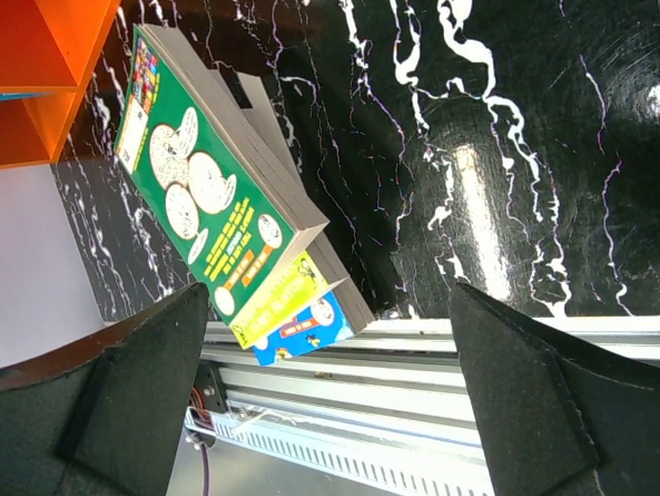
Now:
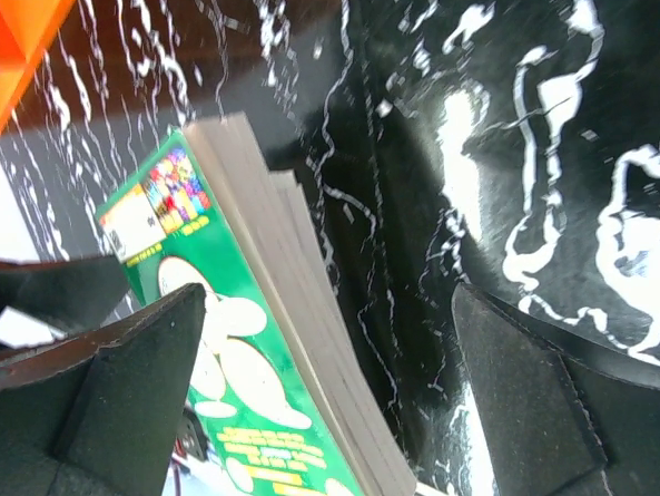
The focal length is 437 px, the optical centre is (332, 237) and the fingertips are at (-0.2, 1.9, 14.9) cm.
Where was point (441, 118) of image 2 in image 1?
out of view
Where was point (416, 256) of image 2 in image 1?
[344, 98]
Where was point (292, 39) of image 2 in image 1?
out of view
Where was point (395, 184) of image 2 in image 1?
[321, 51]
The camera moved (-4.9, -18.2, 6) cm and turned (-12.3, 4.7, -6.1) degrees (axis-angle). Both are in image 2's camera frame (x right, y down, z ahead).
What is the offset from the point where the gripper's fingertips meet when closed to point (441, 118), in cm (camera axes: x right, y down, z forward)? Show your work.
Match in image 1: out of view, so can't triangulate
Estimated depth ≈ 20.3 cm
Right of the camera = (x − centre x) × depth ÷ focal length = (441 − 332) × 20.3 ÷ 437 = 5.1 cm
Down from the camera = (y − centre y) × depth ÷ focal length = (118 − 237) × 20.3 ÷ 437 = -5.5 cm
From the fingertips = (right, down, depth) − fingertips = (5.1, -5.5, 20.3) − (-0.2, 1.9, 14.9) = (5.3, -7.4, 5.4) cm
If I closed now, would that point be between the fingertips? no
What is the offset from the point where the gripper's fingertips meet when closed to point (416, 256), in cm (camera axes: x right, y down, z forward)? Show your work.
Match in image 1: (344, 98)
Lens distortion: small
With the camera's turn undone = (344, 98) rotated by (12.3, -4.7, 6.1) degrees = (329, -14)
Parallax in y = -14 − 256 = -270 px
Pixels from centre = -14 − 237 = -251 px
Depth = (focal length × move down − pixels from centre × move ahead) ÷ parallax = (437 × (-18.2) − (-251) × 6) ÷ (-270) = (-7953.4 − (-1506)) ÷ (-270) = -6447.4 ÷ (-270) = 23.9 cm
Right of the camera = (x − centre x) × depth ÷ focal length = (416 − 332) × 23.9 ÷ 437 = 4.6 cm
Down from the camera = (y − centre y) × depth ÷ focal length = (256 − 237) × 23.9 ÷ 437 = 1.0 cm
From the fingertips = (right, down, depth) − fingertips = (4.6, 1.0, 23.9) − (-0.2, 1.9, 14.9) = (4.8, -0.9, 9.0) cm
If I closed now, would that point be between the fingertips? no
